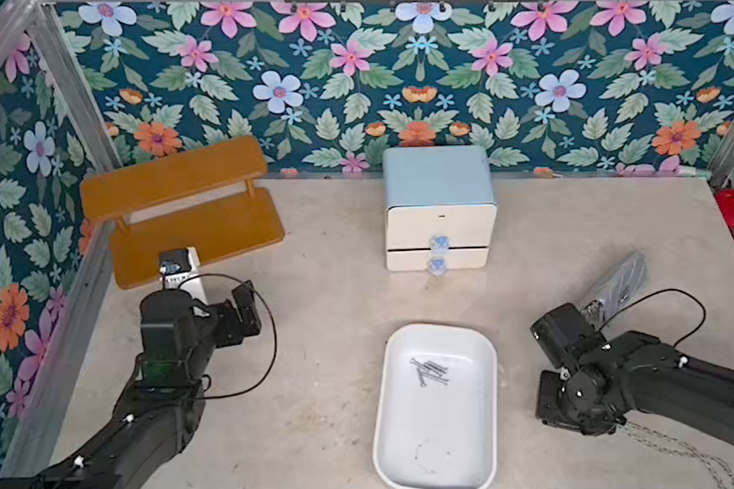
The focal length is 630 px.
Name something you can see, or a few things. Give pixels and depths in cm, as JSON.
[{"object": "red strawberry toy", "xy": [733, 211], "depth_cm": 118.2}, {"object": "orange wooden shelf", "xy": [251, 220], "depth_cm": 116.1}]
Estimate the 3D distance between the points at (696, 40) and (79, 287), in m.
1.133
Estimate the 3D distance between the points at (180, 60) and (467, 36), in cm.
48.2
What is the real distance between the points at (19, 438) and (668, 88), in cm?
120.6
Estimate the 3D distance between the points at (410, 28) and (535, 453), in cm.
67.9
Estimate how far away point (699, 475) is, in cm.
87.2
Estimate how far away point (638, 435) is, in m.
0.899
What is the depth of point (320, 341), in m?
1.006
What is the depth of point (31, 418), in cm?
96.8
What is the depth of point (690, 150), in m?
1.214
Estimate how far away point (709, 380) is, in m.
0.565
